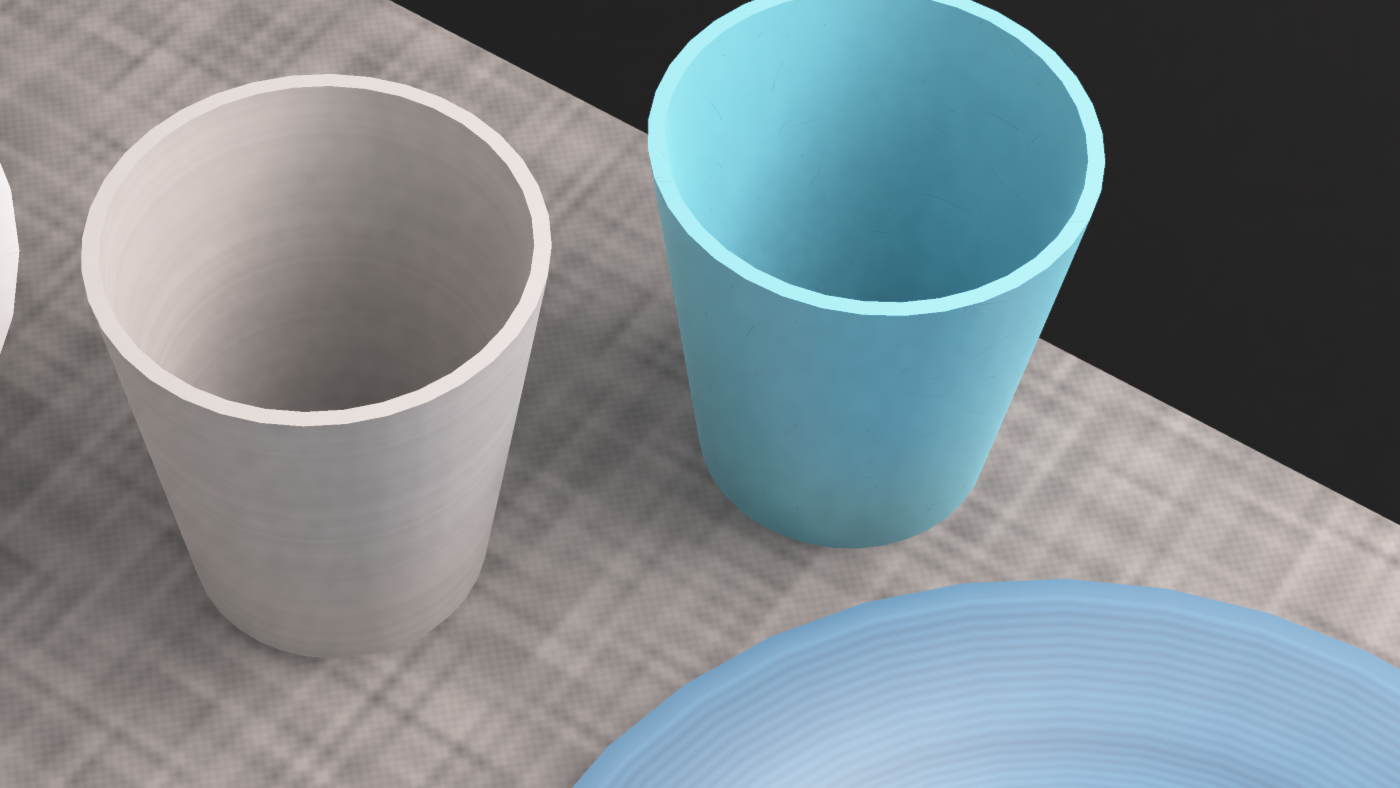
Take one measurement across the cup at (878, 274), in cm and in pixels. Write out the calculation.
Physical size ≈ 7.1 cm
Opposite edges: (670, 274), (1065, 274)
Size in pixels = 1065 − 670 = 395 px
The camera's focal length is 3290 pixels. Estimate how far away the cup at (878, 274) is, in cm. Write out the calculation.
Distance from the camera = focal length × physical size ÷ size in pixels = 3290 × 7.1 ÷ 395 = 59.1 cm
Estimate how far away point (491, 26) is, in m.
1.328
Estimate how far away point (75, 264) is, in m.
0.674
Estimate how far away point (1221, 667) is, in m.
0.604
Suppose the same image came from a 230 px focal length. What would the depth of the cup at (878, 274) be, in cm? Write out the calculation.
Distance from the camera = focal length × physical size ÷ size in pixels = 230 × 7.1 ÷ 395 = 4.1 cm
